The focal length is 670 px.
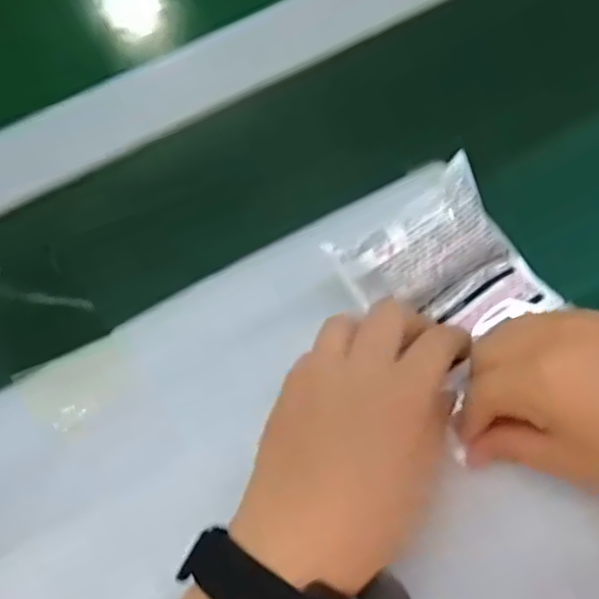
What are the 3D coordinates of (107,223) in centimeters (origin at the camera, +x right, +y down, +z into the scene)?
(-17.5, -6.9, 68.2)

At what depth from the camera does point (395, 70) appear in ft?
2.241

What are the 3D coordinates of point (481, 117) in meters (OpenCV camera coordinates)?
(0.186, -0.180, 0.666)

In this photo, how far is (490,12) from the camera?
0.622 m

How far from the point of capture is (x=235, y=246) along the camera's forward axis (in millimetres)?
736

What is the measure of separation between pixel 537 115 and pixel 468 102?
0.233ft

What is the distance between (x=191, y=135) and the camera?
708 millimetres

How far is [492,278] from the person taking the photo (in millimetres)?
356

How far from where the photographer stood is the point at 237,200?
0.728 meters

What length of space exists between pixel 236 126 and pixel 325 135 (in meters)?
0.090

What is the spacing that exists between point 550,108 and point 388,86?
16.4 centimetres

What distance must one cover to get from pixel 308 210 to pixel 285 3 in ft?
0.668

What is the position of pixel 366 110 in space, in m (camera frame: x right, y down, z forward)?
(0.075, -0.191, 0.703)

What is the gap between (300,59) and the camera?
722 millimetres

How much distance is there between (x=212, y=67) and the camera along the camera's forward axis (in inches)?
28.97

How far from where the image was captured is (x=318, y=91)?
70.5cm
